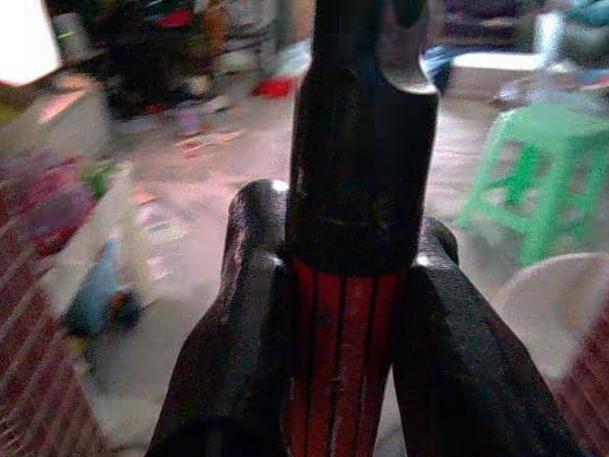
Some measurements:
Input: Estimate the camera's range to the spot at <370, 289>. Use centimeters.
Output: 7 centimeters
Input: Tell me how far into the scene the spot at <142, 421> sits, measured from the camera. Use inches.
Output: 37 inches
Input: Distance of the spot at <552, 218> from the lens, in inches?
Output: 50 inches
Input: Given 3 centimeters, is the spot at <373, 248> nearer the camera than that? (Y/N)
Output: N
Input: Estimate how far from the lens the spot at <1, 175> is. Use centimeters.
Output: 53 centimeters
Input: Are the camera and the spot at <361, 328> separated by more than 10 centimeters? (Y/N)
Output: N
